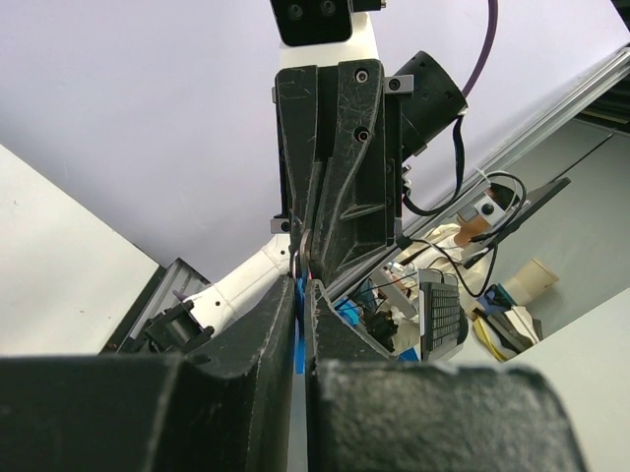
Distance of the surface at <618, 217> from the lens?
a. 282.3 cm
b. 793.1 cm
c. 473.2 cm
a
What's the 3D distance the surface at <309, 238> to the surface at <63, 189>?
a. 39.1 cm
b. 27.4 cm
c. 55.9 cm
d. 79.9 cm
d
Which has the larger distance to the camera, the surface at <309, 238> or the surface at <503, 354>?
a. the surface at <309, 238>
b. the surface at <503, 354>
b
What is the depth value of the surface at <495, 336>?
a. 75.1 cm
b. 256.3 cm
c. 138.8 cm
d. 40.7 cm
b
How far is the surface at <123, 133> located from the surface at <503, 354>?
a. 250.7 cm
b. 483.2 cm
a
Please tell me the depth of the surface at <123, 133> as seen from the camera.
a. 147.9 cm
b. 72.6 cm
b
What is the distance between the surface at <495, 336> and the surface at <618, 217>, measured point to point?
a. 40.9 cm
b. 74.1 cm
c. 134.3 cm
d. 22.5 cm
c
